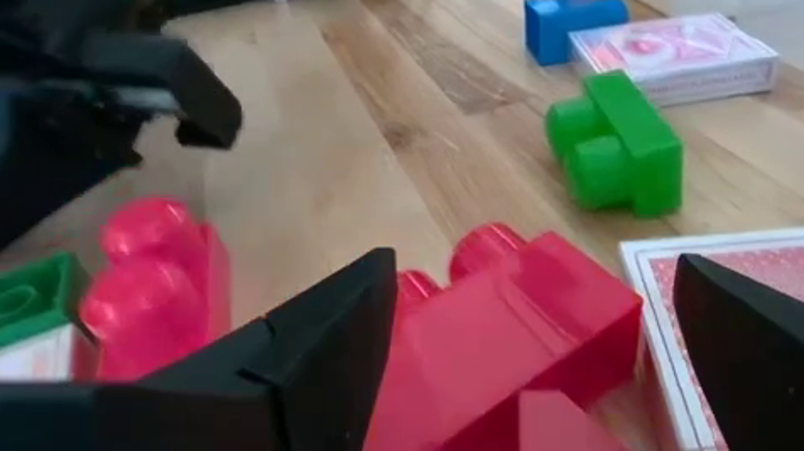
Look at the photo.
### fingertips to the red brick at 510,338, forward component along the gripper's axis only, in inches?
0.7 in

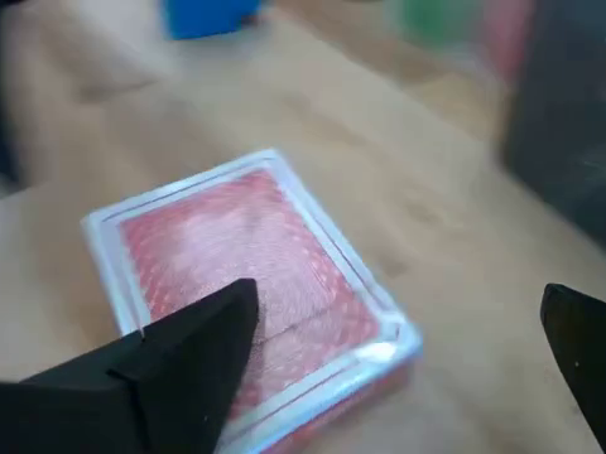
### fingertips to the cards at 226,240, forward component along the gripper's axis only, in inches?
0.7 in

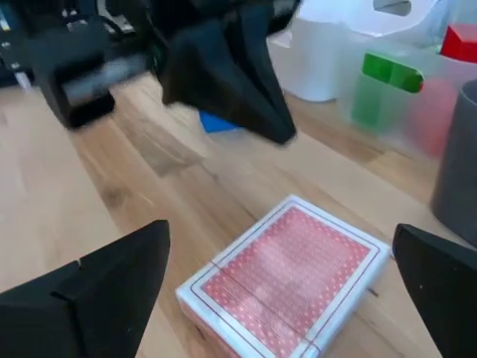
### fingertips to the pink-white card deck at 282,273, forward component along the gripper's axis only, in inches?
1.4 in

